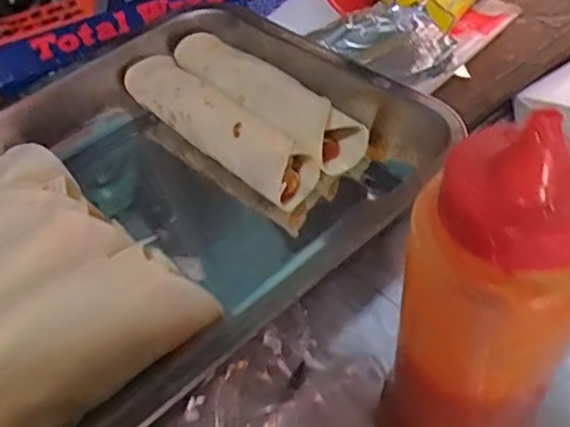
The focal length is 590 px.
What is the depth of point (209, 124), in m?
0.358
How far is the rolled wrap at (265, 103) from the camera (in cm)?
38.6
